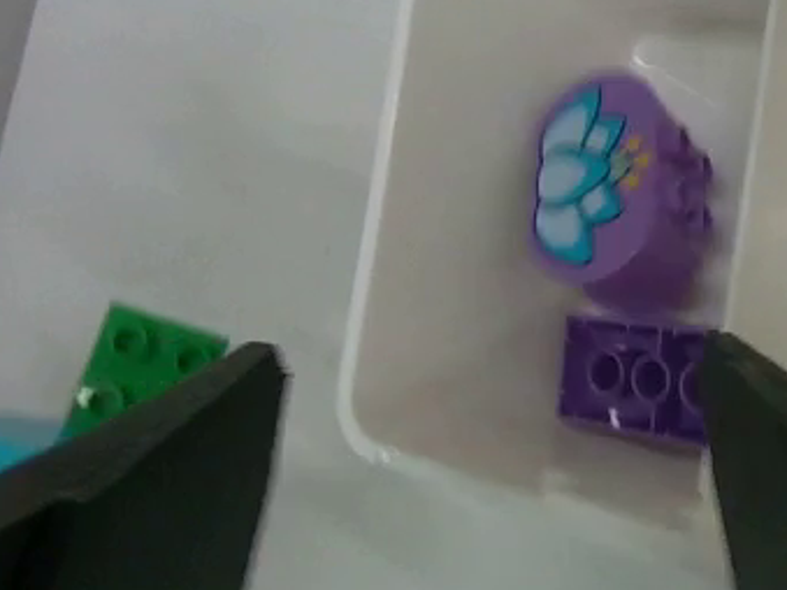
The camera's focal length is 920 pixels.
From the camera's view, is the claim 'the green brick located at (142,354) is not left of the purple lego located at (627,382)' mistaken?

Yes.

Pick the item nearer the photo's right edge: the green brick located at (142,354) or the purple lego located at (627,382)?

The purple lego.

